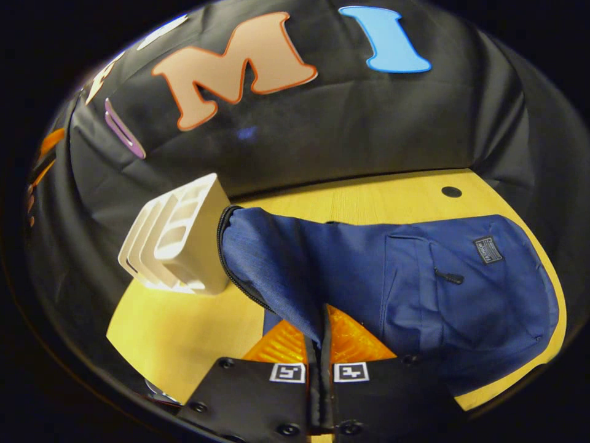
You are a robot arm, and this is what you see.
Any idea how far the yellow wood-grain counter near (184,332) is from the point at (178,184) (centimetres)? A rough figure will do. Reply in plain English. The yellow wood-grain counter near (184,332) and the point at (178,184) sit about 51 centimetres from each other.
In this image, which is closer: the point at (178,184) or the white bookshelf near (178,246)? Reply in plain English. Between the point at (178,184) and the white bookshelf near (178,246), the one closer to the camera is the white bookshelf near (178,246).
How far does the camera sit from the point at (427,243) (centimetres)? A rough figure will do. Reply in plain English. The point at (427,243) lies at roughly 21 centimetres from the camera.
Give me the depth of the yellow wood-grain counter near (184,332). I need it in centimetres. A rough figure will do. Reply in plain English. From where the picture was taken, the yellow wood-grain counter near (184,332) is about 28 centimetres away.
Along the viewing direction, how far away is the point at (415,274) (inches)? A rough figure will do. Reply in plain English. The point at (415,274) sits 7 inches from the camera.
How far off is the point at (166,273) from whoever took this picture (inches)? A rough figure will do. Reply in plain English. The depth of the point at (166,273) is 16 inches.
